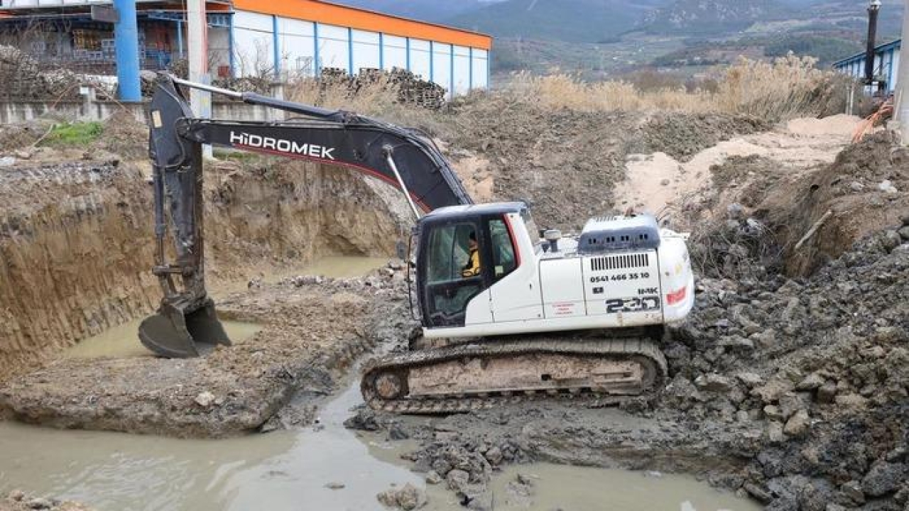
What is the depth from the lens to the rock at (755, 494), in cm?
592.2
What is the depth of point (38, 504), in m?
5.352
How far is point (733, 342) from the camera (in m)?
7.512
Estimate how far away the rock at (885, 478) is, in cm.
537.9
